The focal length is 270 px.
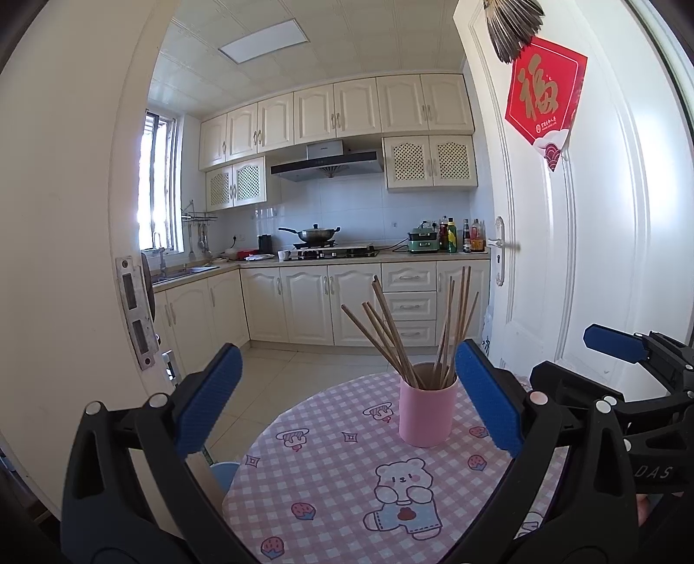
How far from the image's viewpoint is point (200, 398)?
3.03 inches

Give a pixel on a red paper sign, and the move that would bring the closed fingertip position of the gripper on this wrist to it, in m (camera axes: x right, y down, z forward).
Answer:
(541,90), offset (0.497, -0.490, 0.308)

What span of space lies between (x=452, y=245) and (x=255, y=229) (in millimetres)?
1947

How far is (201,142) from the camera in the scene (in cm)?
227.6

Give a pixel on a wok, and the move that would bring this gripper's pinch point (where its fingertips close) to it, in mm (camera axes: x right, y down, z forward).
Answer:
(316, 234), offset (-276, -312, 2101)

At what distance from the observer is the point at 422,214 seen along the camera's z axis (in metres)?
2.334

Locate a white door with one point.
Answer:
(585, 242)

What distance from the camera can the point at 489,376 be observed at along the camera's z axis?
0.261 ft

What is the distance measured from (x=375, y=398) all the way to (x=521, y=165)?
0.763 metres

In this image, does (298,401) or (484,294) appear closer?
(298,401)

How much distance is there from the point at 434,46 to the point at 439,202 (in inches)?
54.09

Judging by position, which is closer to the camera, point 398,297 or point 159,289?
point 159,289

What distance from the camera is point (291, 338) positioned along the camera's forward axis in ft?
7.207

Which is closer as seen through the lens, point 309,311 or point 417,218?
point 309,311

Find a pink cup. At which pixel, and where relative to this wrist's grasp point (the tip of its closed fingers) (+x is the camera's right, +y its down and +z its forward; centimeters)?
(427, 410), offset (10.2, 15.1, 17.1)

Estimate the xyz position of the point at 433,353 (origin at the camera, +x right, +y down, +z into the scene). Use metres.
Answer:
(0.644, 0.664, 1.924)

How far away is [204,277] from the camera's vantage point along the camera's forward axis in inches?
68.22

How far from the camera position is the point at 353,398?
457mm

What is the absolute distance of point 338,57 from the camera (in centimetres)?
158.1

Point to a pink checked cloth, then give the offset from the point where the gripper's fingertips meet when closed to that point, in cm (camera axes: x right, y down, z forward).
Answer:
[338, 485], offset (-1.3, 24.1, 12.5)

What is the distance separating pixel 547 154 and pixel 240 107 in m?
2.591

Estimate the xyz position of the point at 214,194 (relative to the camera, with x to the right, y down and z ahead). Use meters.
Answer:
(-1.396, -0.756, 2.447)
